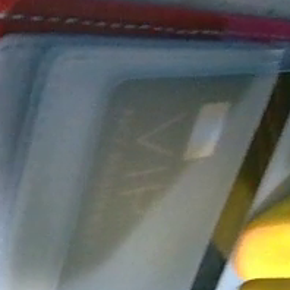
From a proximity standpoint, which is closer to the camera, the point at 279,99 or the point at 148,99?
the point at 148,99

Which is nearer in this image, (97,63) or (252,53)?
(97,63)

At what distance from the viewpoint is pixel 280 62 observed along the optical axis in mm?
118

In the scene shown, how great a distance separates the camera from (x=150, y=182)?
0.106m

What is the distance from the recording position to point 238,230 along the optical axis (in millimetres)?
138

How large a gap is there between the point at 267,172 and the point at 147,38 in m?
0.056

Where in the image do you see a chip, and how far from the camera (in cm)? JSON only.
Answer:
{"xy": [209, 131], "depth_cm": 11.2}

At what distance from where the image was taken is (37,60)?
0.076 metres

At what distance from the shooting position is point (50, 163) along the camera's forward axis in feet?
0.283

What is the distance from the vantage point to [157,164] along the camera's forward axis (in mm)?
105

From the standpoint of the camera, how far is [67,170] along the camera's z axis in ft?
0.294

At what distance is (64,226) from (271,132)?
55 millimetres

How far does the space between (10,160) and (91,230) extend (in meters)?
0.025

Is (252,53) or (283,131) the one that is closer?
(252,53)

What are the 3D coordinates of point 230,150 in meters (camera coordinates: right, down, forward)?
(0.017, 0.001, 0.120)

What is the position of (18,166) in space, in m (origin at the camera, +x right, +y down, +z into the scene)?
(-0.019, 0.003, 0.082)

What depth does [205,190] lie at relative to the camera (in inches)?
4.75

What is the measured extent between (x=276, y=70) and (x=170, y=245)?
42mm
